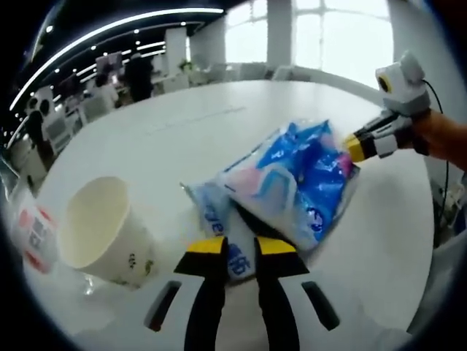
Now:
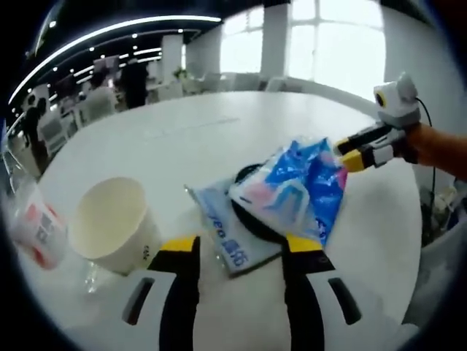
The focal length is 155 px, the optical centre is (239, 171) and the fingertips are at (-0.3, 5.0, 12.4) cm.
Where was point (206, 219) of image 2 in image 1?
[204, 218]
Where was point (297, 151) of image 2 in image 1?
[295, 134]
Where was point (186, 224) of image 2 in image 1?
[183, 225]
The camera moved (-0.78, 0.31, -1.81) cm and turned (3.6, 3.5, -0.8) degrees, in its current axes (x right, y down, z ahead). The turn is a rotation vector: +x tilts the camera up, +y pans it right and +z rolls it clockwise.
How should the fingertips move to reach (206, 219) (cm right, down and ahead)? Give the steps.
In image 1: (204, 218)
Lens distortion: small
With the camera's turn undone = (204, 218) rotated by (-3.6, -3.5, 0.8) degrees = (192, 229)
Shift in x = 192 - 206 = -14 px
Pixels from centre = 192 - 239 = -47 px
Depth = (focal length × move right - pixels from centre × move ahead) / shift = (155 × (-0.78) - (-47) × (-1.81)) / (-14) = (-120.9 - 85.07) / (-14) = -205.97 / (-14) = 14.7 cm
Right of the camera ≈ -3.3 cm
Down from the camera ≈ 4.7 cm
From the fingertips = (right, down, depth) - fingertips = (-3.3, 4.7, 14.7) - (-0.3, 5.0, 12.4) = (-3.0, -0.3, 2.3) cm
Would the fingertips close on that exact spot? no
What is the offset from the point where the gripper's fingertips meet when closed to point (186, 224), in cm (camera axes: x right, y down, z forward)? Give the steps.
In image 1: (183, 225)
Lens distortion: small
With the camera's turn undone = (183, 225) rotated by (-3.6, -3.5, 0.8) degrees = (170, 237)
Shift in x = 170 - 186 = -16 px
Pixels from centre = 170 - 239 = -69 px
Depth = (focal length × move right - pixels from centre × move ahead) / shift = (155 × (-0.78) - (-69) × (-1.81)) / (-16) = (-120.9 - 124.89) / (-16) = -245.79 / (-16) = 15.4 cm
Right of the camera ≈ -5.8 cm
Down from the camera ≈ 5.7 cm
From the fingertips = (right, down, depth) - fingertips = (-5.8, 5.7, 15.4) - (-0.3, 5.0, 12.4) = (-5.5, 0.7, 3.0) cm
Would the fingertips close on that exact spot? no
